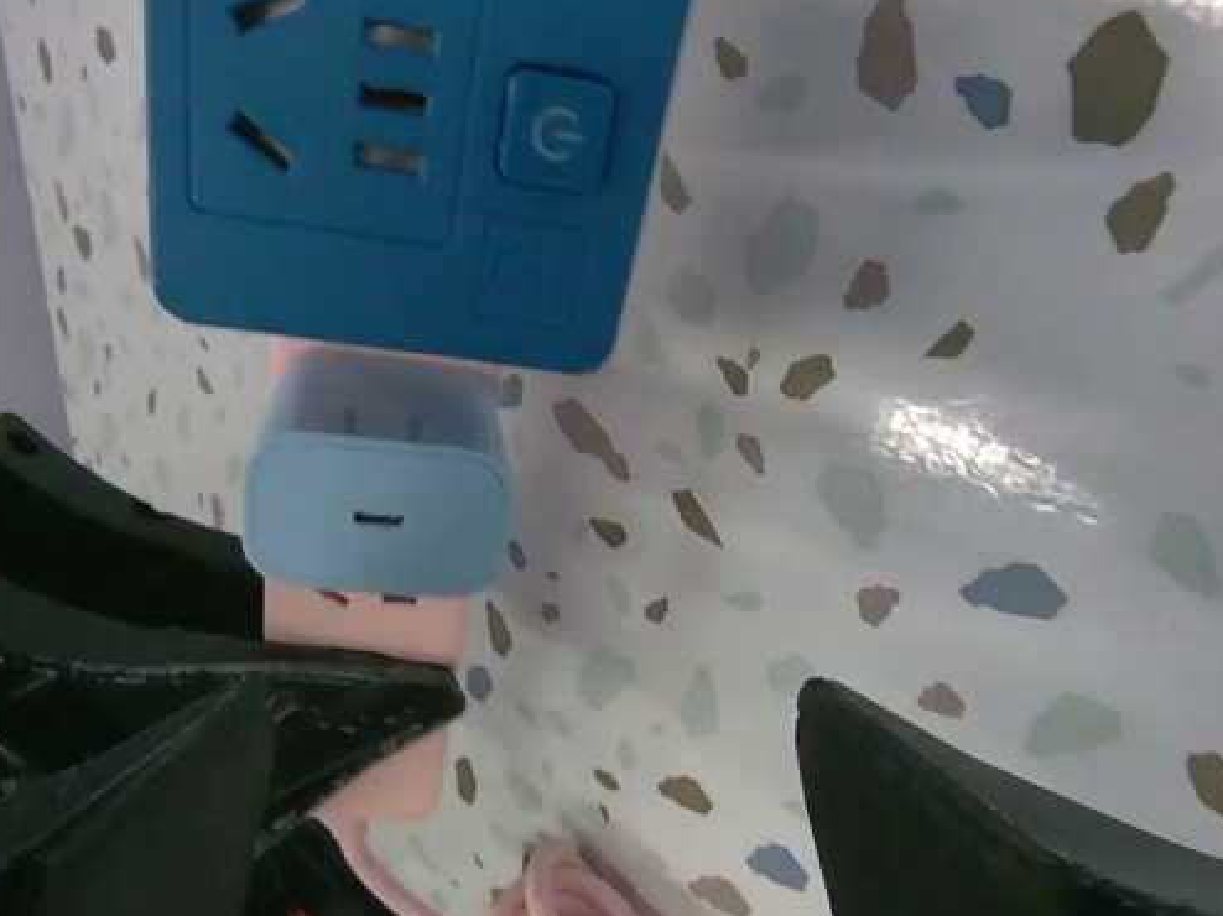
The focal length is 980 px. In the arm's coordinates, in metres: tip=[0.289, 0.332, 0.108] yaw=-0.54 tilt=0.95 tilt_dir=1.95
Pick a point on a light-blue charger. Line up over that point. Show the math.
Light-blue charger: pixel (377, 471)
Spot straight below the gripper: (869, 566)
Offset right in the picture: about -0.024 m
Offset up in the picture: about 0.034 m
Picture right, in the arm's axes = (cos(yaw), sin(yaw)) = (cos(-0.54), sin(-0.54)) = (0.858, -0.514)
Picture up, in the arm's axes = (-sin(yaw), cos(yaw)) = (0.514, 0.858)
Move = offset right * picture right + offset up * picture up = -0.024 * (0.858, -0.514) + 0.034 * (0.514, 0.858) = (-0.003, 0.042) m
Goal = tip + move = (0.289, 0.332) + (-0.003, 0.042) = (0.286, 0.374) m
Length of the move = sqrt((-0.003)^2 + 0.042^2) = 0.042 m
Already lined up (within 0.02 m)? 0.042 >= 0.02, so no
